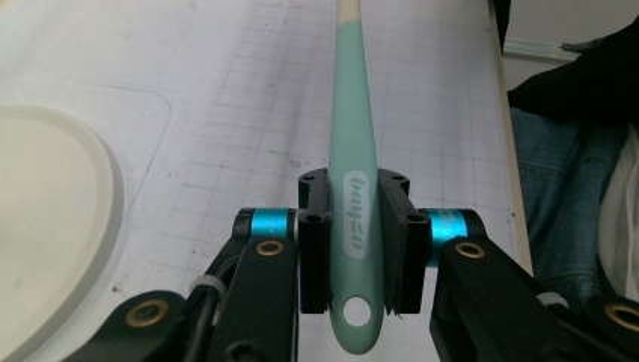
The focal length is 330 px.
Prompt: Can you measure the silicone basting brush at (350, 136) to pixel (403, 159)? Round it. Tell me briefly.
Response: They're about 5in apart.

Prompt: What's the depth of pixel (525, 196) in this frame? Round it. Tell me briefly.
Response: About 13in.

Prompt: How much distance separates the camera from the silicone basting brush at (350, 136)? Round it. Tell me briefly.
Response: 5in from the camera.

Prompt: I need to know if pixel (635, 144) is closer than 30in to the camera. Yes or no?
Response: Yes

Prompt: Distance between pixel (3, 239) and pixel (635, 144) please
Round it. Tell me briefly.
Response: About 21in apart.

